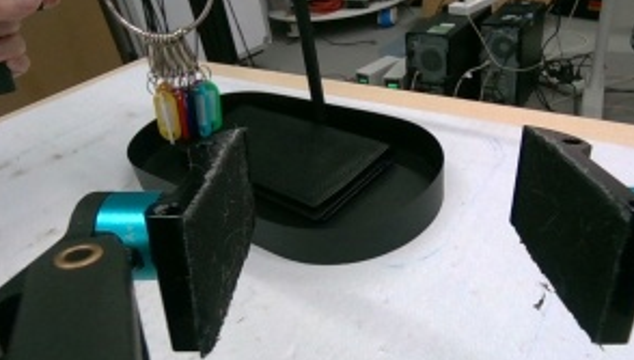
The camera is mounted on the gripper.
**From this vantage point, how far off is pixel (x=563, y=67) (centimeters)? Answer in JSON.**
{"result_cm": 184.0}

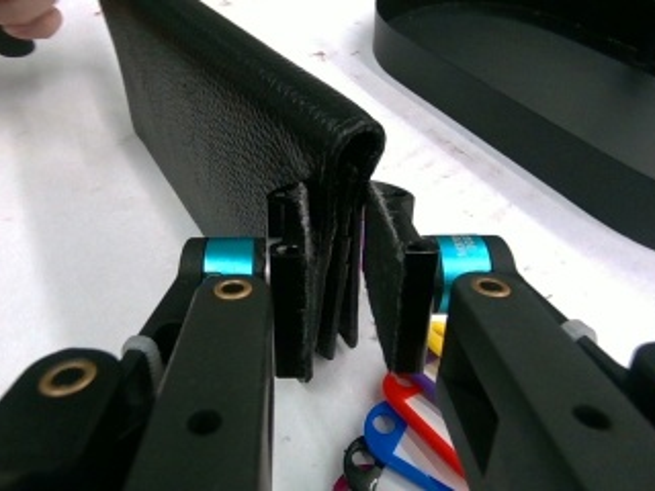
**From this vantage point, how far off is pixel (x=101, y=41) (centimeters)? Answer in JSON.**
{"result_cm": 33.0}

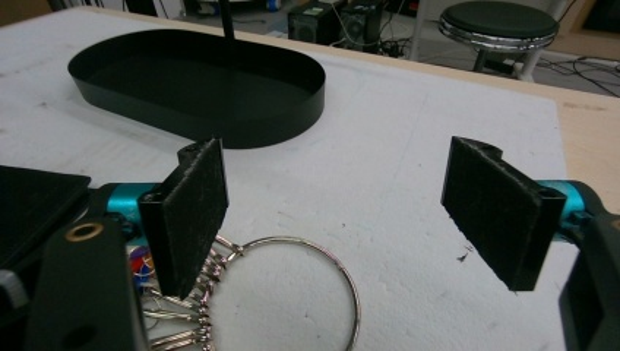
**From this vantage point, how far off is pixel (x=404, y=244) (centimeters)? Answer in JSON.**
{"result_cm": 20.2}

